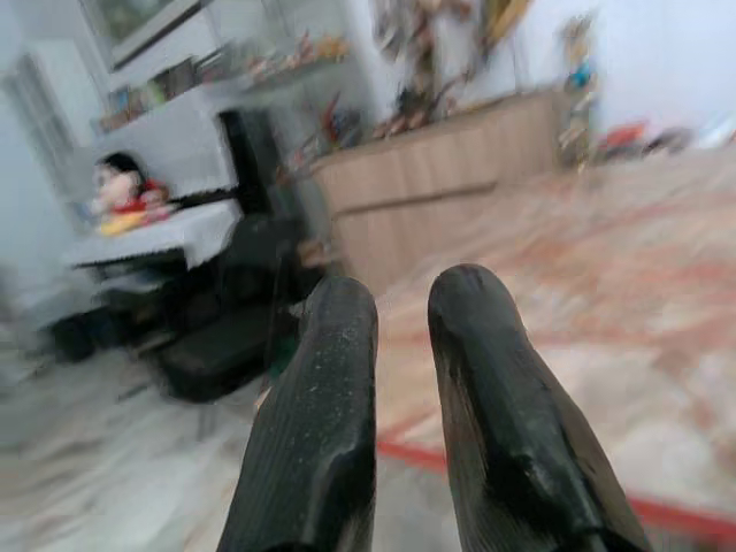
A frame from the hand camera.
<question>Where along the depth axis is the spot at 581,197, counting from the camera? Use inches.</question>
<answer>30.7</answer>
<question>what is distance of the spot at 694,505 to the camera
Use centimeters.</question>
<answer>21.4</answer>
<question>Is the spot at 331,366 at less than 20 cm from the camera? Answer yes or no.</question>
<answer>yes</answer>
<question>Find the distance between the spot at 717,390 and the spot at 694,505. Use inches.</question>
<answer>3.6</answer>
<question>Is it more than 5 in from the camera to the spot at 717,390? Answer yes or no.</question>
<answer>yes</answer>
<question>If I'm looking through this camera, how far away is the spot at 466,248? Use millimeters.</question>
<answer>686</answer>
